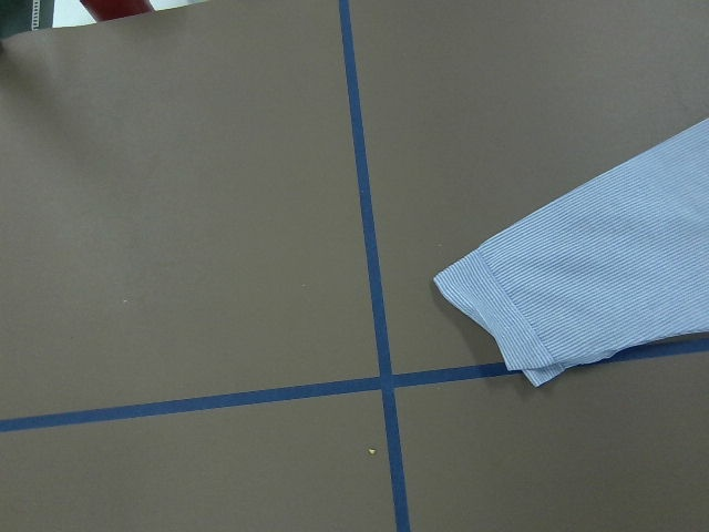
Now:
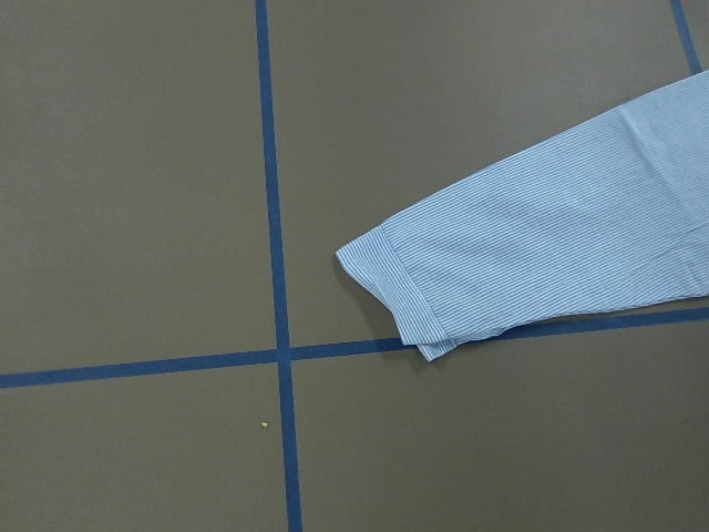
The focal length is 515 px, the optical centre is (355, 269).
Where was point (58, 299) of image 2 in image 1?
[178, 334]
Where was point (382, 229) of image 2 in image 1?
[480, 253]
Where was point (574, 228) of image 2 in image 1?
[687, 241]
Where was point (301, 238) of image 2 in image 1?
[398, 266]
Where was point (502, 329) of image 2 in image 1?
[613, 351]
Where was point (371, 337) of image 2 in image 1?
[474, 362]
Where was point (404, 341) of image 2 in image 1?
[509, 367]
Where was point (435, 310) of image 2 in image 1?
[540, 334]
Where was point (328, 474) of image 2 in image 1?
[438, 502]
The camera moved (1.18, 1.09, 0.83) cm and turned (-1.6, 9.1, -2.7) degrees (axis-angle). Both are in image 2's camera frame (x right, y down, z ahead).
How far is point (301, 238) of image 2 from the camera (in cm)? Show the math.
Same point in image 1: (398, 266)
Lens distortion: small
With the camera's turn undone = (398, 266) rotated by (1.6, -9.1, 2.7) degrees = (316, 252)
Shift in x = 316 - 301 = 15 px
Pixels from centre = 316 - 355 = -39 px
Depth = (focal length × move right - pixels from centre × move ahead) / shift = (515 × 1.18 - (-39) × 0.83) / 15 = (607.7 - (-32.37)) / 15 = 640.07 / 15 = 42.7 cm
